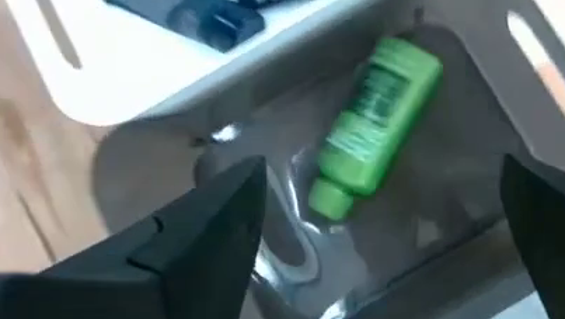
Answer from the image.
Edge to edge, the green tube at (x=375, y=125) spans 35 millimeters.
